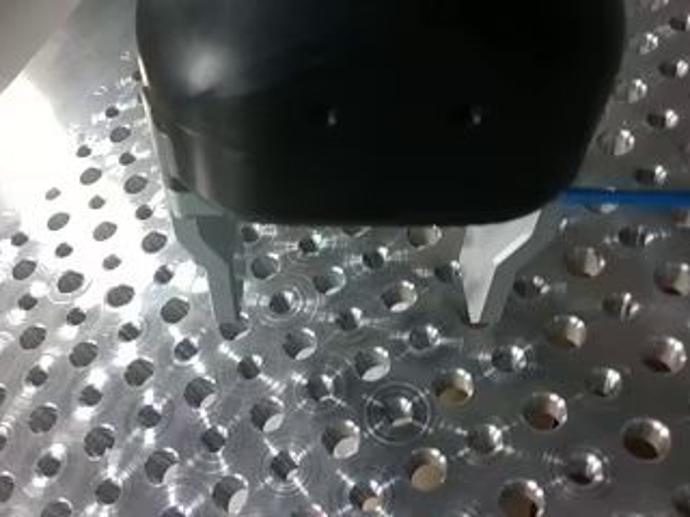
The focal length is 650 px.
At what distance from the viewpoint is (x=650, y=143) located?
0.180 metres

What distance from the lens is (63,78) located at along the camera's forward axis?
0.263 m

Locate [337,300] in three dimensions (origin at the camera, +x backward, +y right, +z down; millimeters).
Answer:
(-173, -2, 11)

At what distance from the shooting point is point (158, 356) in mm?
176

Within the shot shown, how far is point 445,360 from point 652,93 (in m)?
0.098

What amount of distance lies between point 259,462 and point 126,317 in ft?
0.206

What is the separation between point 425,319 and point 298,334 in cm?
3.3

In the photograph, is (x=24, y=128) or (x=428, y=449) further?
(x=24, y=128)

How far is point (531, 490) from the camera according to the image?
13.8 centimetres

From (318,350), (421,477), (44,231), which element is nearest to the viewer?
(421,477)

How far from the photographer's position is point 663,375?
145 mm

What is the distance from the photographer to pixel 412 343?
0.530ft

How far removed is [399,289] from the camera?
0.562 ft

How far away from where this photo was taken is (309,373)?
163 mm

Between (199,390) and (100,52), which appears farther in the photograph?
(100,52)

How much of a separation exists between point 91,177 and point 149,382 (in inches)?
3.50

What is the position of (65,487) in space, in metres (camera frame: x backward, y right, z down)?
(-0.159, -0.070, 0.057)

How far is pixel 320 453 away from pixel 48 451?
0.240 ft

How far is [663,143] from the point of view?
179 millimetres

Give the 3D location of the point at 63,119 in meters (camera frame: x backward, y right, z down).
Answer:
(-0.248, -0.108, -0.053)

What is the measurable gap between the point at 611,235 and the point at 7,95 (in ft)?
0.772

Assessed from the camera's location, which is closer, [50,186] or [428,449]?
[428,449]

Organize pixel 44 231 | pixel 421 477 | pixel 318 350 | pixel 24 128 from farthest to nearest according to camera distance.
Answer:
pixel 24 128 → pixel 44 231 → pixel 318 350 → pixel 421 477
